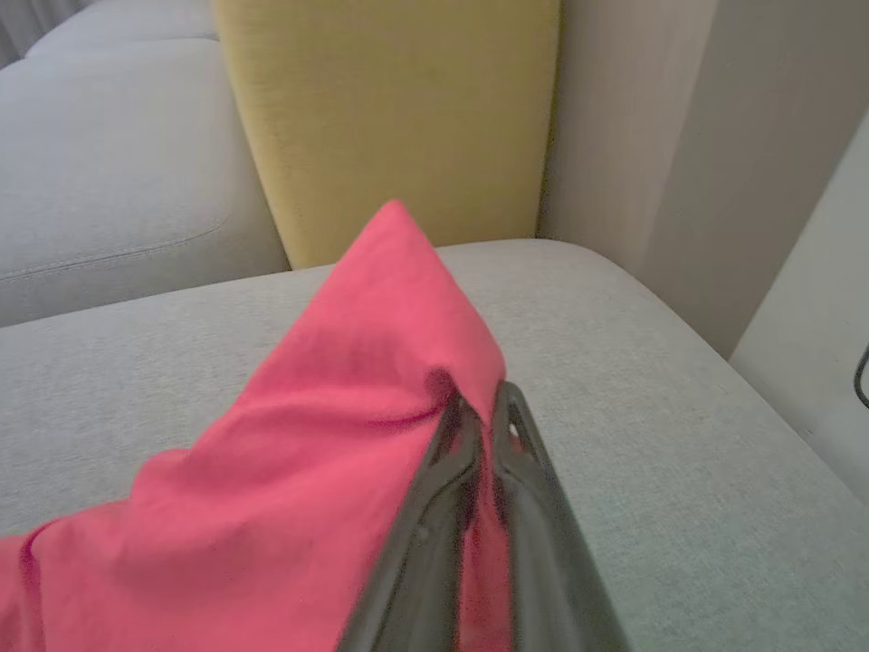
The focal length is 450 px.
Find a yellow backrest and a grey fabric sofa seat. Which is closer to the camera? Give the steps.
Yellow backrest: pixel (394, 89), depth: about 39.0 cm
Grey fabric sofa seat: pixel (748, 558), depth: about 20.3 cm
Compare the depths: 20.3 < 39.0
Closer: grey fabric sofa seat
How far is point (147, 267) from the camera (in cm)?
45.6
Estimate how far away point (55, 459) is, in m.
0.219
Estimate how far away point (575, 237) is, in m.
0.531
